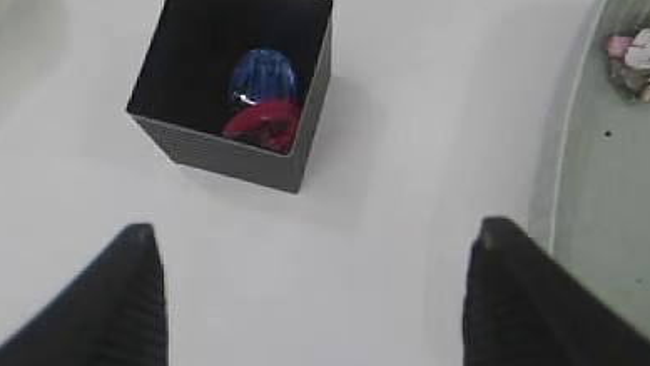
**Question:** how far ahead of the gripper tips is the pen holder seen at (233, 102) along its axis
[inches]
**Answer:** 11.6 in

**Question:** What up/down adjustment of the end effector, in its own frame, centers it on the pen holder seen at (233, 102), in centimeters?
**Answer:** down by 12.3 cm

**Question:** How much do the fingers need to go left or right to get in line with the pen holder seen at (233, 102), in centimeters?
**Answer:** left by 3.6 cm

